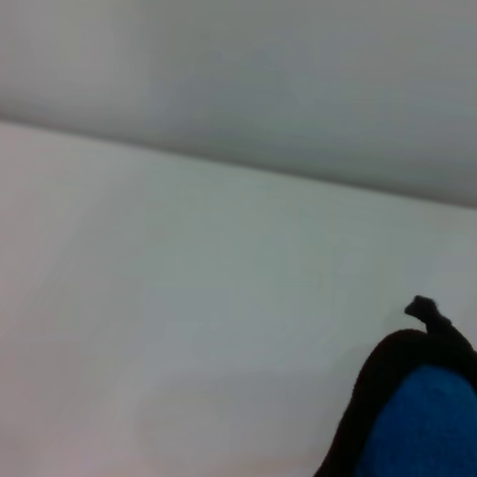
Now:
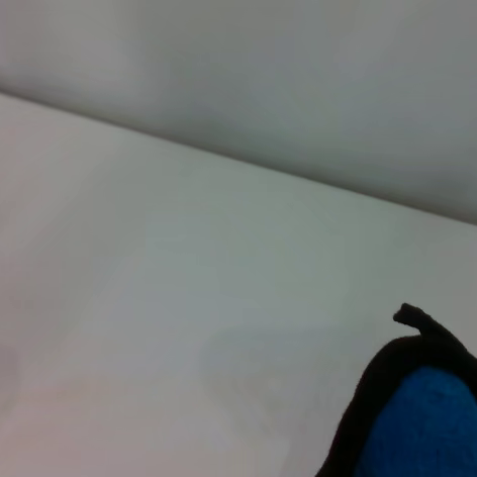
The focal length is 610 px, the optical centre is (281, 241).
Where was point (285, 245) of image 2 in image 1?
[364, 274]
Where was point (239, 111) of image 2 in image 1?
[280, 115]
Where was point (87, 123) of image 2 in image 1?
[77, 145]
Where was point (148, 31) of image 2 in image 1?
[170, 14]
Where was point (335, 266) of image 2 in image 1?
[440, 298]
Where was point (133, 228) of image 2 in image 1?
[154, 265]
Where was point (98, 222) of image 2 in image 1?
[106, 260]
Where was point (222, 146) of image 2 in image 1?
[250, 163]
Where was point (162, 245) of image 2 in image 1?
[196, 283]
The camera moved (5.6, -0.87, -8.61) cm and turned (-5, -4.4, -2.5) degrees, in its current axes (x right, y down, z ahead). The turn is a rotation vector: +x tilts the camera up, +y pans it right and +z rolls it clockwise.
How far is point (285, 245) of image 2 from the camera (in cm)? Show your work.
Same point in image 1: (364, 274)
Lens distortion: small
With the camera's turn undone = (364, 274) rotated by (5, 4.4, 2.5) degrees = (412, 225)
Shift in x = 412 - 285 = 127 px
Pixels from centre = 412 - 281 = 131 px
Depth = (focal length * move right - pixels from centre * move ahead) / shift = (610 * 5.6 - 131 * (-8.61)) / 127 = (3416 - (-1127.91)) / 127 = 4543.91 / 127 = 35.8 cm
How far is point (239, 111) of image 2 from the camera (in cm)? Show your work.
Same point in image 1: (280, 115)
Lens distortion: small
With the camera's turn undone = (280, 115) rotated by (5, 4.4, 2.5) degrees = (334, 59)
Shift in x = 334 - 239 = 95 px
Pixels from centre = 334 - 281 = 53 px
Depth = (focal length * move right - pixels from centre * move ahead) / shift = (610 * 5.6 - 53 * (-8.61)) / 95 = (3416 - (-456.33)) / 95 = 3872.33 / 95 = 40.8 cm
